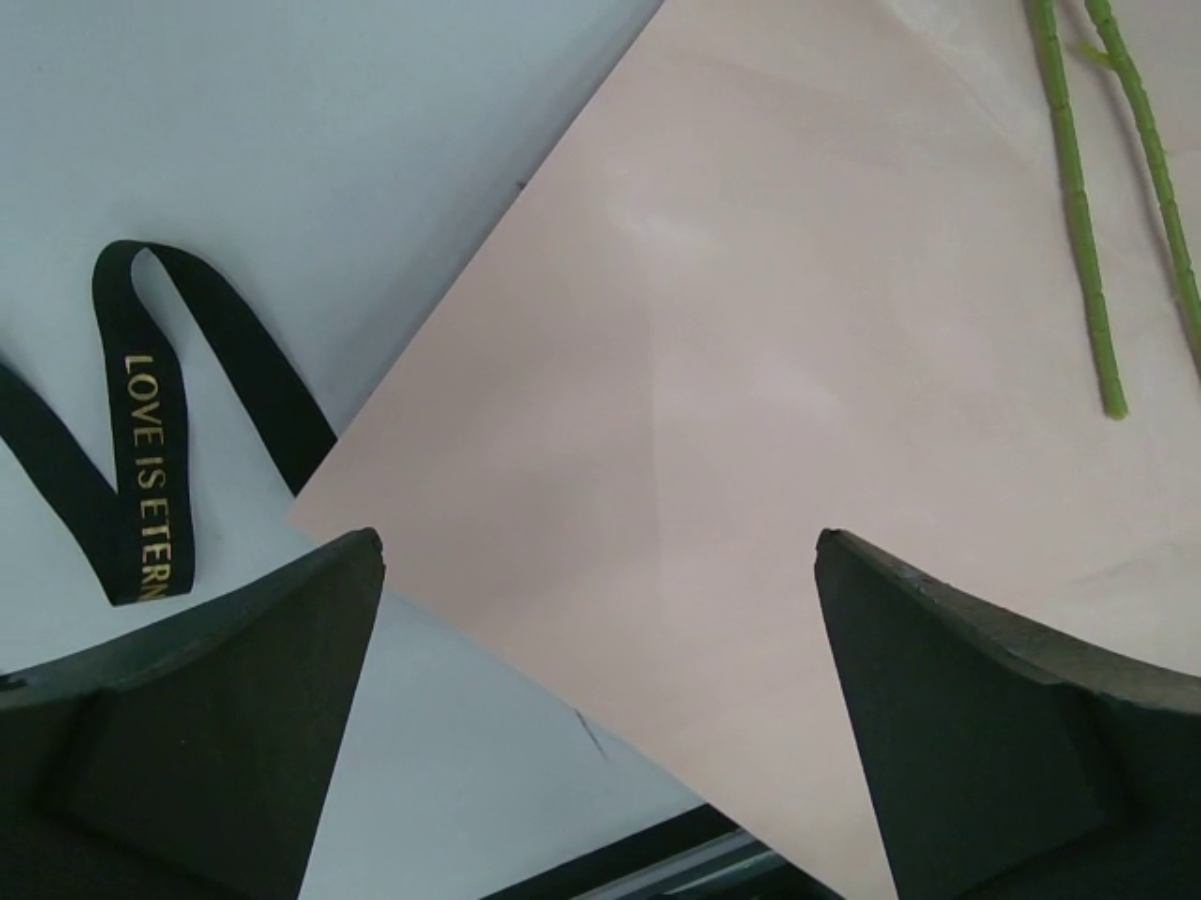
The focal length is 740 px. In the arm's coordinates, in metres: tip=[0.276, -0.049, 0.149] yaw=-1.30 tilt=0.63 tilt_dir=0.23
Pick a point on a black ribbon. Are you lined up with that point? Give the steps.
Black ribbon: at (132, 529)
Going straight down, the gripper lands at: (595, 418)
Gap right in the image ≈ -0.171 m
Gap up in the image ≈ -0.038 m
Image right, in the arm's axes = (cos(yaw), sin(yaw)) = (cos(-1.30), sin(-1.30)) = (0.267, -0.964)
Image up, in the arm's axes = (-sin(yaw), cos(yaw)) = (0.964, 0.267)
Move = gap right × image right + gap up × image up = -0.171 × (0.267, -0.964) + (-0.038) × (0.964, 0.267) = (-0.082, 0.155) m
New position = tip + move = (0.276, -0.049) + (-0.082, 0.155) = (0.194, 0.106) m
Length of the move = √((-0.082)² + 0.155²) = 0.175 m
Lined up (within 0.02 m)? 0.175 ≥ 0.02, so no
